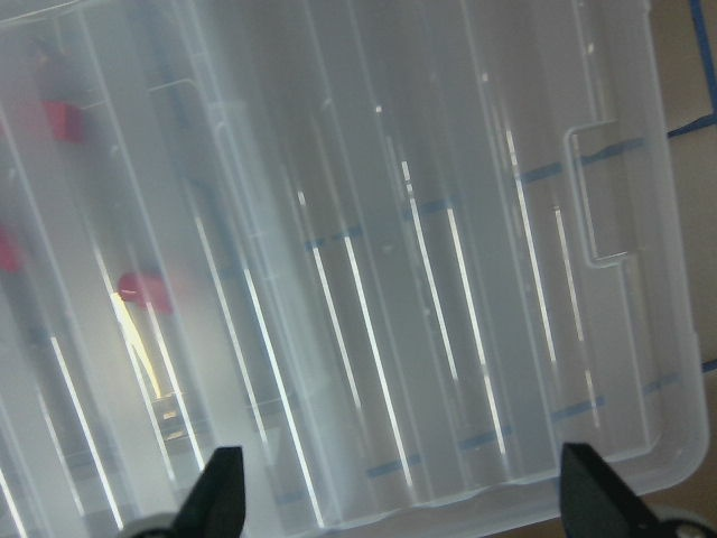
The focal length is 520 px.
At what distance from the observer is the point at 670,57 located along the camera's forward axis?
0.478 meters

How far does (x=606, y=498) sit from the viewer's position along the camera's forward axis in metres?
0.117

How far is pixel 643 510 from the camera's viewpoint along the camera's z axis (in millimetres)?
111

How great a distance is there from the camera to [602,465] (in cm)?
12.8

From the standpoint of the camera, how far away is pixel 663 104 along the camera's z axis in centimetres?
48.5

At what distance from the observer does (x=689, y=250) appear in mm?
508

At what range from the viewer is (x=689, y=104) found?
1.593 feet

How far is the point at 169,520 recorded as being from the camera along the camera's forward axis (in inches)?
16.56

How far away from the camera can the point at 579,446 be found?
0.462ft

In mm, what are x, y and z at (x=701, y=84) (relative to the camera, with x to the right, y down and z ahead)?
(316, -170, 483)
